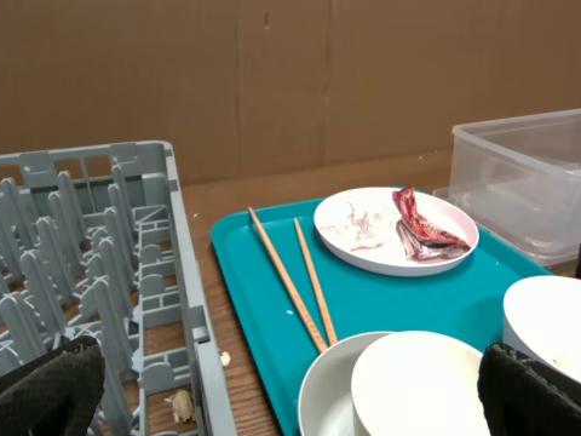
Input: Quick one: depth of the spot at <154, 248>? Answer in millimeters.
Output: 396 mm.
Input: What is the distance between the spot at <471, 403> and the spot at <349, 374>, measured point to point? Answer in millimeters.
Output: 97 mm.
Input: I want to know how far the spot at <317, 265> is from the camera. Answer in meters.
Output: 0.418 m.
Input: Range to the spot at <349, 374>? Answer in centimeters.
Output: 26.2 cm.
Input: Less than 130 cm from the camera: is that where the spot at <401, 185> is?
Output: Yes.
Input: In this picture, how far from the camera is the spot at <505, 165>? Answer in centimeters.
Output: 43.9 cm.
